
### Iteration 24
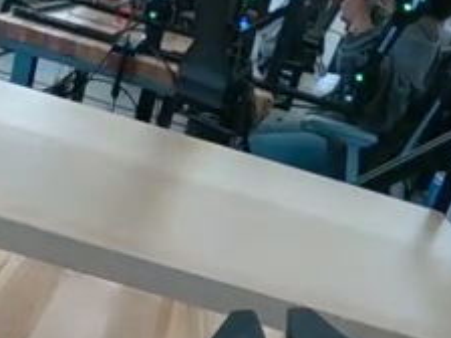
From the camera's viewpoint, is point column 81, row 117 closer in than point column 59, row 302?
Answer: Yes.
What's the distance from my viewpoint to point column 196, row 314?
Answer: About 501 millimetres.
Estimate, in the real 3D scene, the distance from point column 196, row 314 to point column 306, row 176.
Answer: About 161 millimetres.
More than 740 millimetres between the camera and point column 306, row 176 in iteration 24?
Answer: No.

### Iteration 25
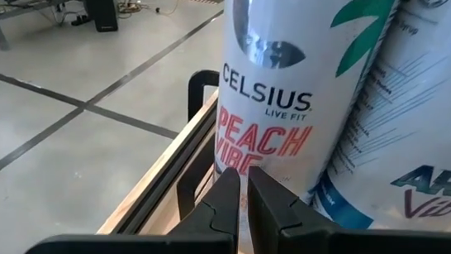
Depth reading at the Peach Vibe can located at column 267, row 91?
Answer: About 92 millimetres.
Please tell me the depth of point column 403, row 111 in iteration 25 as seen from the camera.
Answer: About 87 millimetres.

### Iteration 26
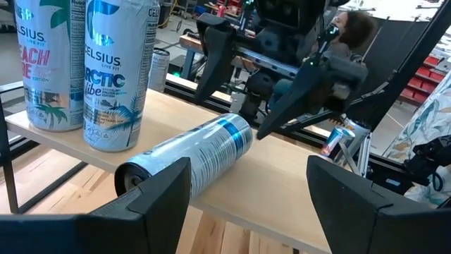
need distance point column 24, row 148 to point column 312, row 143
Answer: About 737 millimetres.
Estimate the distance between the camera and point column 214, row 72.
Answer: About 237 millimetres.
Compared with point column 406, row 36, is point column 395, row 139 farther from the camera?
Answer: No.

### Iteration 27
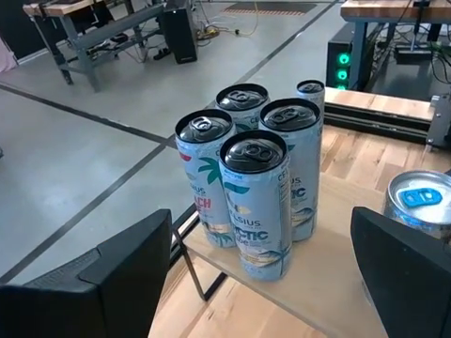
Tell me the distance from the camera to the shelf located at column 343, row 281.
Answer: About 308 millimetres.
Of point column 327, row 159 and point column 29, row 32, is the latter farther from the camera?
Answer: Yes.

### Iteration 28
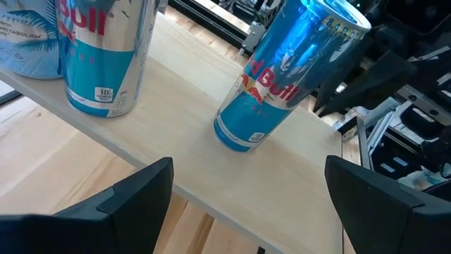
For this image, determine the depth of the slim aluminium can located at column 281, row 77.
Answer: About 152 millimetres.
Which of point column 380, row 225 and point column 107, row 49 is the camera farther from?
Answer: Point column 107, row 49.
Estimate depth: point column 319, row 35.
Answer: About 128 millimetres.

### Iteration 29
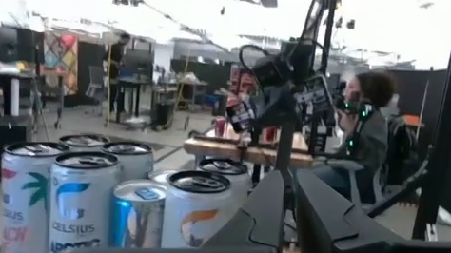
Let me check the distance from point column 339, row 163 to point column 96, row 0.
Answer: About 5027 millimetres.
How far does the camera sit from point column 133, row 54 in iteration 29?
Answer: About 5745 millimetres.
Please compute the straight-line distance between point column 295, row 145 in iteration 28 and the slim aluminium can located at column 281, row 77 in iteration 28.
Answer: About 127 millimetres.
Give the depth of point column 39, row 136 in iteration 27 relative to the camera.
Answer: About 2767 millimetres.
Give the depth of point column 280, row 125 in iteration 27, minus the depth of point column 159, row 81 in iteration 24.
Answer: -1541 millimetres.
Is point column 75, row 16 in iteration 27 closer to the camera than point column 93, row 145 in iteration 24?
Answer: No.
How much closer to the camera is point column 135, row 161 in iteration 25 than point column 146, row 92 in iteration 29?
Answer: 4412 millimetres.
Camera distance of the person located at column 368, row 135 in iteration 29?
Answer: About 1919 millimetres.
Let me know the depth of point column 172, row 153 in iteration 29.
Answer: About 4657 millimetres.
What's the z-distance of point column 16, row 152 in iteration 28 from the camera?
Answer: About 268 millimetres.
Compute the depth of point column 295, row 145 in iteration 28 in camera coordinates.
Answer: About 260 millimetres.
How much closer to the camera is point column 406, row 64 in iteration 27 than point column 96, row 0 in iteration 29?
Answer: 3019 millimetres.
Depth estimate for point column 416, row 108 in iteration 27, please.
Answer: About 739 millimetres.
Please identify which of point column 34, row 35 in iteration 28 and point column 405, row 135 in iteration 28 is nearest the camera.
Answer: Point column 34, row 35 in iteration 28.
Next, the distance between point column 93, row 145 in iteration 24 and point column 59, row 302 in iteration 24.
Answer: About 173 millimetres.
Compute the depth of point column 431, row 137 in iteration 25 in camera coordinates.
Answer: About 83 millimetres.
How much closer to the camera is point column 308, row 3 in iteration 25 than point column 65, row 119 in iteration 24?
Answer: 293 millimetres.
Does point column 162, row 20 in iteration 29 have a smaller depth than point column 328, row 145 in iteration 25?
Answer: No.
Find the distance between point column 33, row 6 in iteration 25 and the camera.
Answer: About 2910 millimetres.
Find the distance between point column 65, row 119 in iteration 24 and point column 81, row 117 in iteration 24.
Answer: About 15 millimetres.
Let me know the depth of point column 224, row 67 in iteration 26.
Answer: About 252 millimetres.
